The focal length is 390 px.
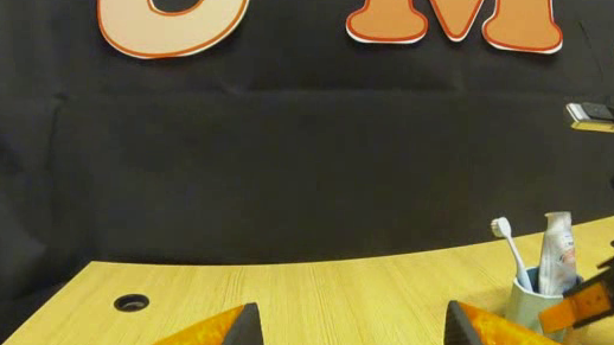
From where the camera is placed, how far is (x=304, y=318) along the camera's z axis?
0.488m

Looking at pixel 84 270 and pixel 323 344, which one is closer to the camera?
pixel 323 344

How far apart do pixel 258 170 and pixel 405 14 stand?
1.179ft

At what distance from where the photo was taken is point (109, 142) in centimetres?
58.2

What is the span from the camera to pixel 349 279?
590 millimetres

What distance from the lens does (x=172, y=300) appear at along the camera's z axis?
53.1 centimetres

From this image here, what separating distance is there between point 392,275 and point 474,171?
248 mm

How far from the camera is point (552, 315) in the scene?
0.297 metres

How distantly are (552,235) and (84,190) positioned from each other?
73.5 cm

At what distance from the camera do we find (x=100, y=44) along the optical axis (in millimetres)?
523

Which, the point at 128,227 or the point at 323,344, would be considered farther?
the point at 128,227

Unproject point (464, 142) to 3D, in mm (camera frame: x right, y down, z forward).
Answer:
(261, -55, 591)

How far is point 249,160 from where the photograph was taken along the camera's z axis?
1.958ft

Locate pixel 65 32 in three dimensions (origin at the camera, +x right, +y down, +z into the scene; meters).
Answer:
(-0.424, -0.258, 0.512)

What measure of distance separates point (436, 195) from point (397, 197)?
71 mm

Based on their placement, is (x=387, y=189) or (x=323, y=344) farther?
(x=387, y=189)

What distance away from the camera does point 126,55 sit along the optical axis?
531mm

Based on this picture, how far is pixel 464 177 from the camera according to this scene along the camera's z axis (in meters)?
0.613

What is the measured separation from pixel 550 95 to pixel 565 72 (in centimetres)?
6.0

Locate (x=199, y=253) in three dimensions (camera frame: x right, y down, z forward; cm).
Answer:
(-19.7, 16.6, 65.8)

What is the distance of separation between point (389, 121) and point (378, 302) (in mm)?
315
